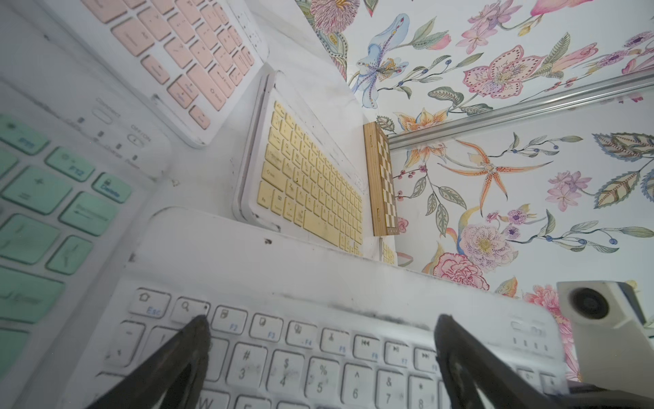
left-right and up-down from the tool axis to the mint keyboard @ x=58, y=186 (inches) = left: 4.5 / up: 1.9
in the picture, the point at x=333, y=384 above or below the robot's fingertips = below
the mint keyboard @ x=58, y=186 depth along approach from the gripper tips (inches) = 1.1
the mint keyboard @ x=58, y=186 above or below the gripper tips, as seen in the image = above
